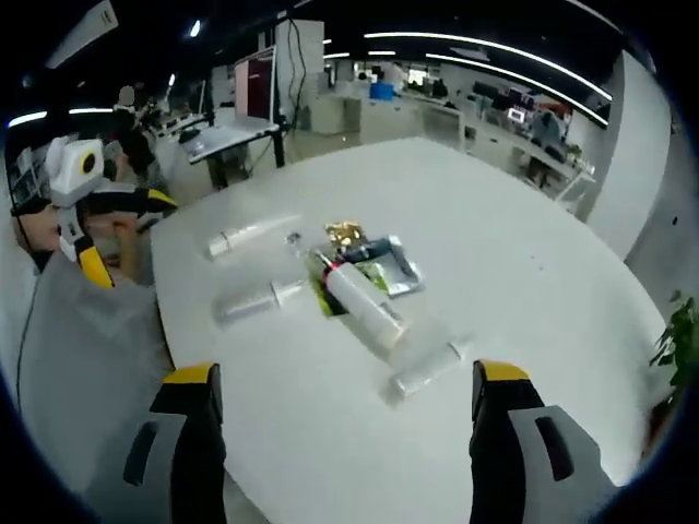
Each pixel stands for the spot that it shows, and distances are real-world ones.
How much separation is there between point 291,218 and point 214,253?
16.0cm

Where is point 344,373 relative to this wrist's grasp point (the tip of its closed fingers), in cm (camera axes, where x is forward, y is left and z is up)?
(10.9, 1.2, -6.7)

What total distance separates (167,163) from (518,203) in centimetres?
213.7

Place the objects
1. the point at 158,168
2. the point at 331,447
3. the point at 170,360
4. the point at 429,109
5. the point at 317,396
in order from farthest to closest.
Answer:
the point at 429,109 → the point at 158,168 → the point at 170,360 → the point at 317,396 → the point at 331,447

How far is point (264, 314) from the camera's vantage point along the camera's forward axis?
287mm

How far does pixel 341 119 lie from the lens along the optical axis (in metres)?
3.167

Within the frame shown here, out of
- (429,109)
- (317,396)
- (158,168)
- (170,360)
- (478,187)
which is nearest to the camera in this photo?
(317,396)

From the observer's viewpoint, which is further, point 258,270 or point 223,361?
point 258,270

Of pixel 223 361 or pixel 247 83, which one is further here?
pixel 247 83

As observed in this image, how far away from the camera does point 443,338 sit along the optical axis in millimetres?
266

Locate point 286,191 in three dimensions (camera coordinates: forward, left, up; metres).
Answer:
(0.527, 0.142, 0.174)

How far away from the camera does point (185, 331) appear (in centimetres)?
25.8

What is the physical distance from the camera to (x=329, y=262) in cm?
31.2

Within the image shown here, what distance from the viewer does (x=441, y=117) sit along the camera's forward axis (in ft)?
4.874

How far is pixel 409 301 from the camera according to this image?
30.7 centimetres

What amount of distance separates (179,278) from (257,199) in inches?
10.34

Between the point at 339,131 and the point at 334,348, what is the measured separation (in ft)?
12.425

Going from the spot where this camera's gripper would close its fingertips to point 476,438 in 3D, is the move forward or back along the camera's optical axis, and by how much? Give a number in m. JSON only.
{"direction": "back", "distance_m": 0.073}

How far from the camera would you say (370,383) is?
0.228 metres

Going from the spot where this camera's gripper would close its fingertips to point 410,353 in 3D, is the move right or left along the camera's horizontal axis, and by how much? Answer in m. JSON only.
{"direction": "right", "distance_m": 0.065}

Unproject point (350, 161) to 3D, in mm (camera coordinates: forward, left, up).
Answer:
(676, -14, 322)

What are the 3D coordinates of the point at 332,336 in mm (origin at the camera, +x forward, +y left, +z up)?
(270, 16, -88)

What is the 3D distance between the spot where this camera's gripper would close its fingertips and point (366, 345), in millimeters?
142

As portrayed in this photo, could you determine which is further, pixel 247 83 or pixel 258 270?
pixel 247 83

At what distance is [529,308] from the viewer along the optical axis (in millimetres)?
291

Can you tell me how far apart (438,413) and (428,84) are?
5387 mm

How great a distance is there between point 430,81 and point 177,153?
4.774 meters
